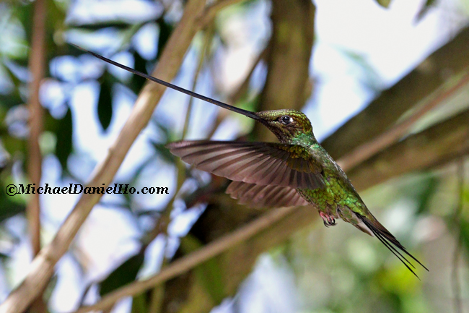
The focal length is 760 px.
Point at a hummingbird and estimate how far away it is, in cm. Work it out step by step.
Pixel: (281, 169)
Endpoints: (73, 45), (426, 267)
Size in pixels = √((426 - 73)² + (267 - 45)²) = 417 px
Real size ≈ 19.8 cm
Distance = focal length × real size / size in pixels = 760 × 19.8 / 417 = 36.1 cm
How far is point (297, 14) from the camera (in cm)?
50.3
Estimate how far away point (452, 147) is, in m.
0.515
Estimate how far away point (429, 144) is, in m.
0.515
